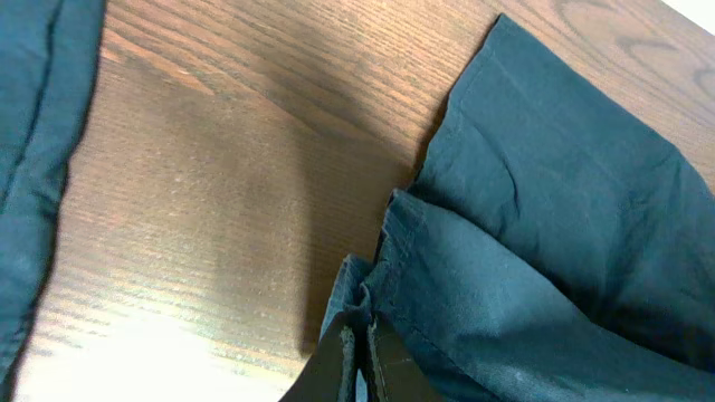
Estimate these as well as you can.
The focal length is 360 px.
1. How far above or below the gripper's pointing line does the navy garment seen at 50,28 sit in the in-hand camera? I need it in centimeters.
7 cm up
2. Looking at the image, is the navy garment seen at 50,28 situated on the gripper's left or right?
left
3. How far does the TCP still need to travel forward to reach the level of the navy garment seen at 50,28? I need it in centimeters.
approximately 17 cm
